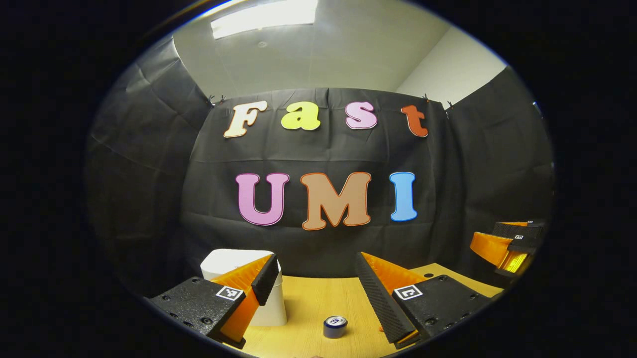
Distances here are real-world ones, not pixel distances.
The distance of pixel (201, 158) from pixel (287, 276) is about 94.1 centimeters.
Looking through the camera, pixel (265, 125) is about 82.0 centimeters away.
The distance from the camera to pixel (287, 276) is 67.2 centimeters.
